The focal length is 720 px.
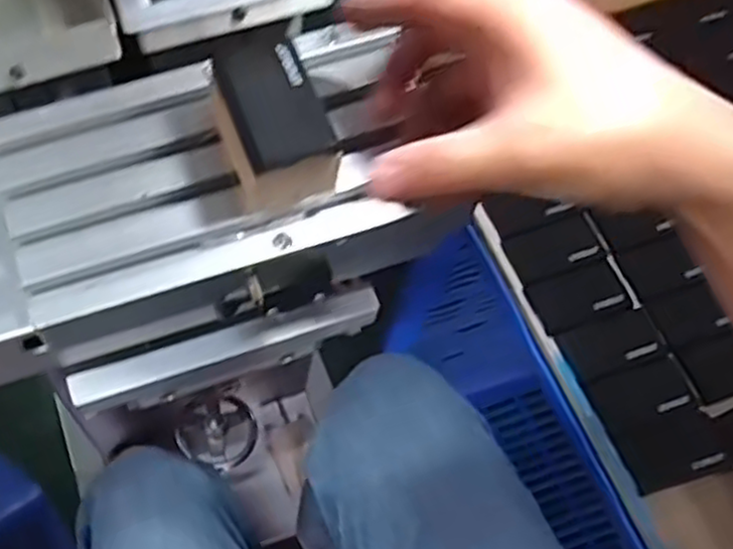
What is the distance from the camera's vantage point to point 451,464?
485 mm

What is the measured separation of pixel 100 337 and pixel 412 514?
236 mm

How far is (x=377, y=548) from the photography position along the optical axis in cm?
49.5

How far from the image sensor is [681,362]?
571mm

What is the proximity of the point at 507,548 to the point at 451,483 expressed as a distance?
5.6cm

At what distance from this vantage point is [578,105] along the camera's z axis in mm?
311

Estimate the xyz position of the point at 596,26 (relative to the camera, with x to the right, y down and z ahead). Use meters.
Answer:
(0.084, -0.092, 0.319)

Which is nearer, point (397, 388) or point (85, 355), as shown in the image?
point (85, 355)

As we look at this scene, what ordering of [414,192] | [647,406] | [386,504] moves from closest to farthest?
1. [414,192]
2. [386,504]
3. [647,406]

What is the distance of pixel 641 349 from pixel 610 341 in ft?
0.069

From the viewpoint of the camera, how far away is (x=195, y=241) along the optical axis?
0.368 meters

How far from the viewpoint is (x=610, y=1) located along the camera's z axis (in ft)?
2.604

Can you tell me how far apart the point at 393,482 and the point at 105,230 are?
9.91 inches

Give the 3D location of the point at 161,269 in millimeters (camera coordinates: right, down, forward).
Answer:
(-105, -3, 360)

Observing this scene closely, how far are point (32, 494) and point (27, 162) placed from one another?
32.74 inches

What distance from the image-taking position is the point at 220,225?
0.369m

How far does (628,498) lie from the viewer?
1.714ft

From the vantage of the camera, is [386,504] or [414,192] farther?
[386,504]

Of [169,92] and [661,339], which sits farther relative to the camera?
[661,339]

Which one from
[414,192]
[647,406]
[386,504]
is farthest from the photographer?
[647,406]

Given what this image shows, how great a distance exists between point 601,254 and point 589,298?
0.132 feet

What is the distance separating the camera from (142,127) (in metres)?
0.396

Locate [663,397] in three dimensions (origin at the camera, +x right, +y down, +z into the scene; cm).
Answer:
(20.6, 9.2, 55.3)
